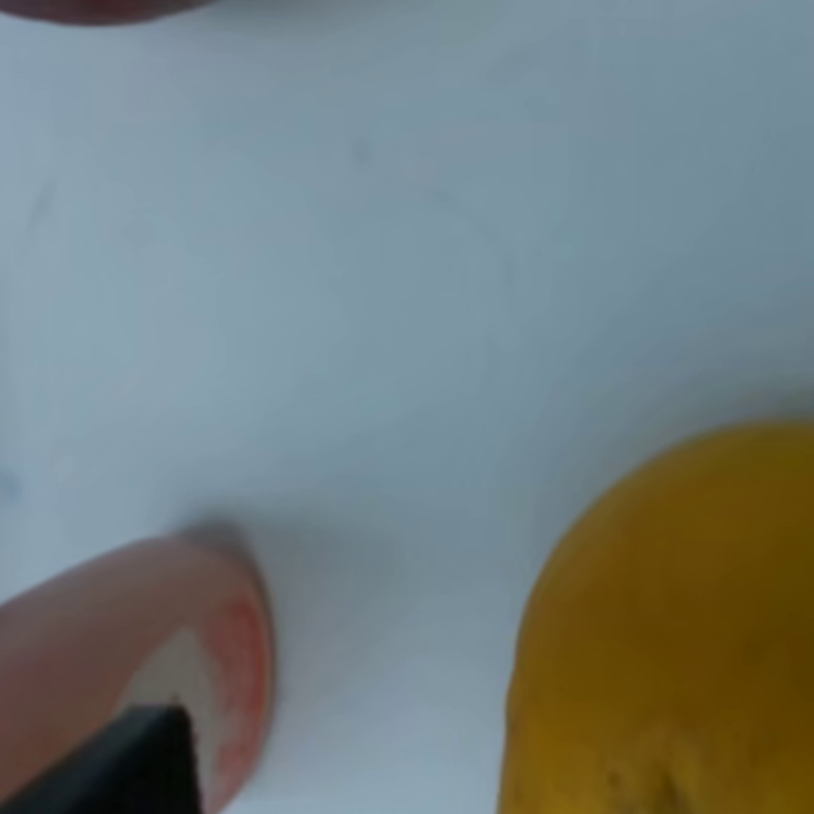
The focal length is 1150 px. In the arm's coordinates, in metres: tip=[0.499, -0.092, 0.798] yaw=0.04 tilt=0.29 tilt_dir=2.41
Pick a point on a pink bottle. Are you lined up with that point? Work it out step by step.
Pink bottle: at (161, 620)
Going straight down, the gripper lands at: (622, 712)
Offset right in the image ≈ -0.078 m
Offset up in the image ≈ -0.006 m, after correcting for the viewing angle (in raw pixels, the point is above the landing spot)
Image right, in the arm's axes = (cos(yaw), sin(yaw)) = (cos(0.04), sin(0.04)) = (0.999, 0.040)
Image up, in the arm's axes = (-sin(yaw), cos(yaw)) = (-0.040, 0.999)
Move = offset right × image right + offset up × image up = -0.078 × (0.999, 0.040) + (-0.006) × (-0.040, 0.999) = (-0.078, -0.009) m
Goal = tip + move = (0.499, -0.092) + (-0.078, -0.009) = (0.421, -0.101) m
Distance to move = √((-0.078)² + (-0.009)²) = 0.079 m
Lined up (within 0.02 m)? 0.079 ≥ 0.02, so no
